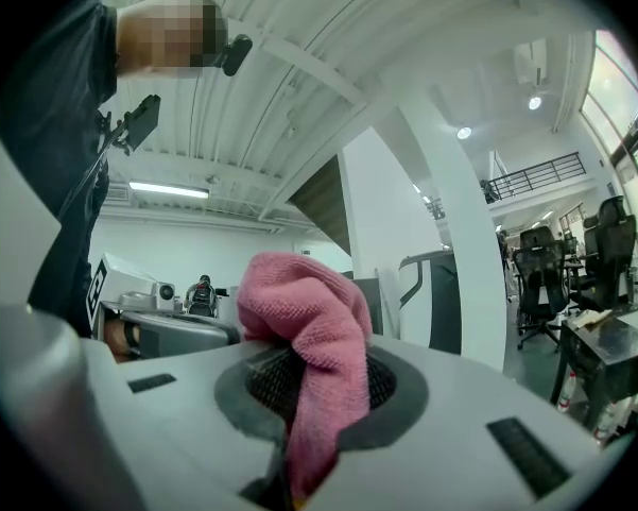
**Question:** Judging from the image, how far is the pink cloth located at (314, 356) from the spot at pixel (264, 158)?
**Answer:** Approximately 2.5 m.

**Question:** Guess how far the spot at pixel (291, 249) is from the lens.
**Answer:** Approximately 4.3 m.

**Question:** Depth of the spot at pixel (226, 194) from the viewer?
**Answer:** Approximately 2.7 m.

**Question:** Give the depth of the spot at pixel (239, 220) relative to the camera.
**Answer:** Approximately 3.2 m.

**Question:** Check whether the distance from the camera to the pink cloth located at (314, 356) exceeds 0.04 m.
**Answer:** Yes.

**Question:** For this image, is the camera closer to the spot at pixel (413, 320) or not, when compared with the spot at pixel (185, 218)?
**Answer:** Yes.

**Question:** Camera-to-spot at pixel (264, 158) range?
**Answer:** Approximately 2.0 m.

